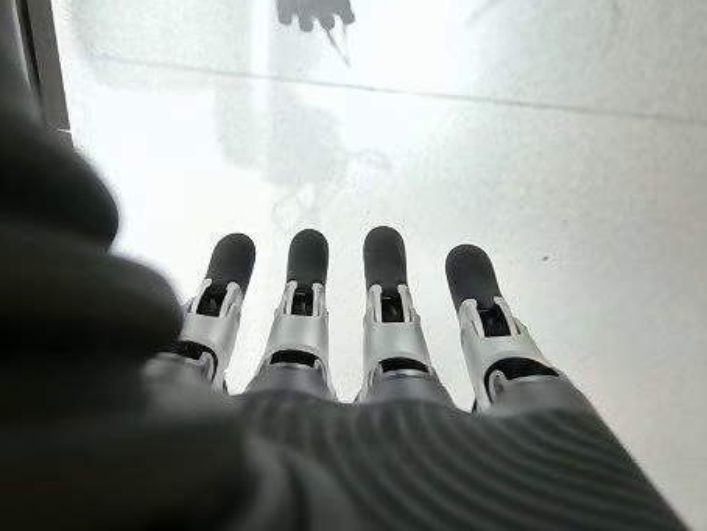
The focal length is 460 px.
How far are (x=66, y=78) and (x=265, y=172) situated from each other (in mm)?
264

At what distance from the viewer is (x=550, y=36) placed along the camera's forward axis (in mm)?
521

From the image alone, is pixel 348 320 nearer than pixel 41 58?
No

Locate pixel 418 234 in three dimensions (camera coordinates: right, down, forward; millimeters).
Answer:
(87, -43, 642)

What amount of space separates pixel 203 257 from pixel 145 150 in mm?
167

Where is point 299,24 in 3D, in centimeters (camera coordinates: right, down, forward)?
(-6.1, -27.3, 51.0)

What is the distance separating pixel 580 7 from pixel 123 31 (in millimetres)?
504

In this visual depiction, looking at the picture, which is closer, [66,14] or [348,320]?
[66,14]

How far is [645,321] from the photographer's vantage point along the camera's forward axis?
0.685 metres

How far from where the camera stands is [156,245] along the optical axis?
0.633 meters

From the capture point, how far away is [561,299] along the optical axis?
0.681m

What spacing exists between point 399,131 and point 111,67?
1.168 ft

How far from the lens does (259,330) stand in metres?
0.709

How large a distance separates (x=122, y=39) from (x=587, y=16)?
1.698 feet

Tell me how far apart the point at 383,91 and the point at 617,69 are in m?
0.255

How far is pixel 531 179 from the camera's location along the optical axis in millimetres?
600

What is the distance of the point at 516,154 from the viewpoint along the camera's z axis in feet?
1.919

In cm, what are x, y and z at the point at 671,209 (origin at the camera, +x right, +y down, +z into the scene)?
(38.7, -7.0, 60.7)

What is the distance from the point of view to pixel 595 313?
0.686m

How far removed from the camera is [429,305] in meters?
0.696
